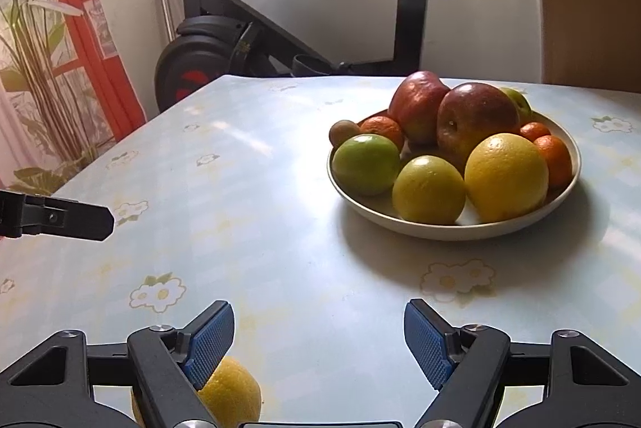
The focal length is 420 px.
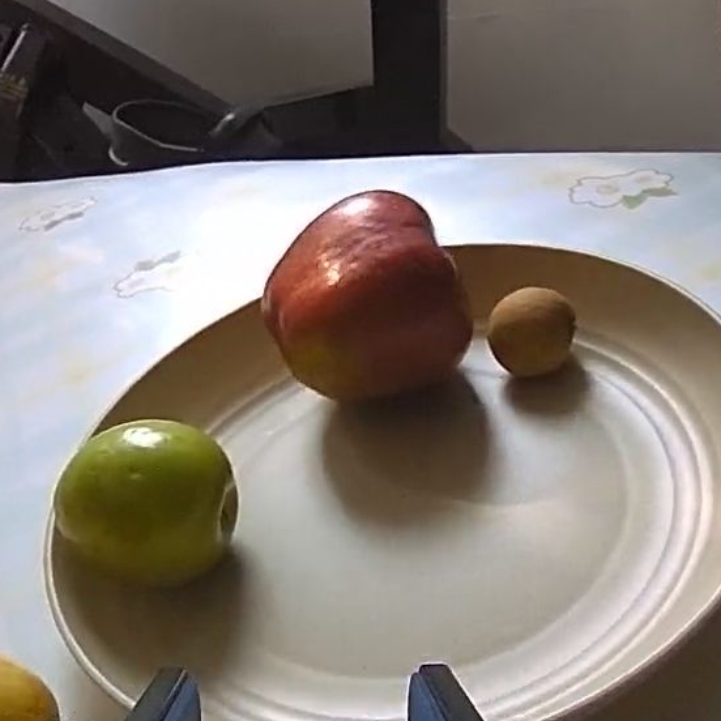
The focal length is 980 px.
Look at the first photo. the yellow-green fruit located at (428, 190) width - 1.8in
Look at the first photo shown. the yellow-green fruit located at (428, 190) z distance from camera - 9.9in
